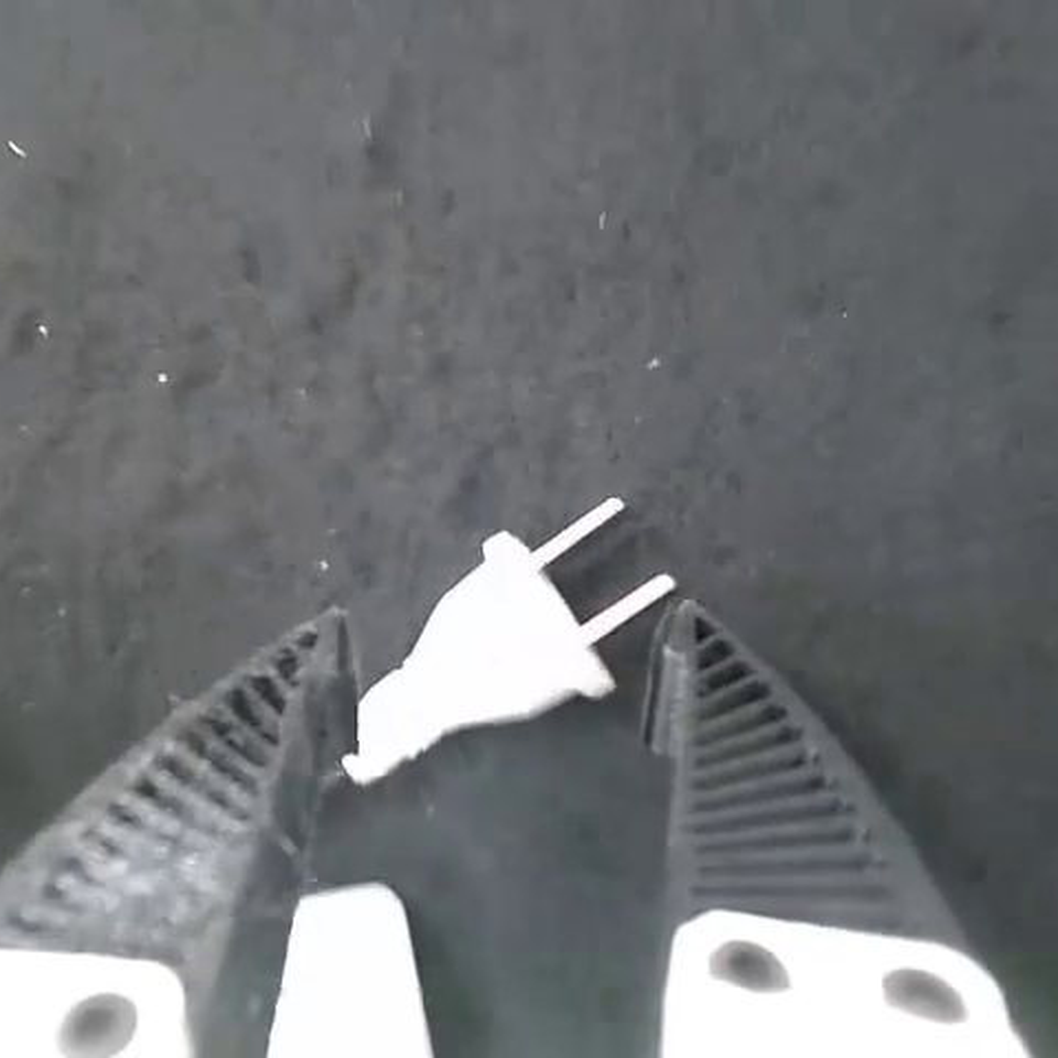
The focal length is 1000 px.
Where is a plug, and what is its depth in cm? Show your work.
Position in the image: (481, 642)
Opposite edges: (470, 571), (525, 720)
Span in pixels = sqrt((525 - 470)**2 + (720 - 571)**2) = 159 px
True span ~ 2.3 cm
Depth = focal length * true span / span in pixels = 1000 * 2.3 / 159 = 14.5 cm
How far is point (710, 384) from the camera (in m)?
0.141
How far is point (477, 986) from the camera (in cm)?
13.7
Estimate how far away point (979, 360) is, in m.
0.131
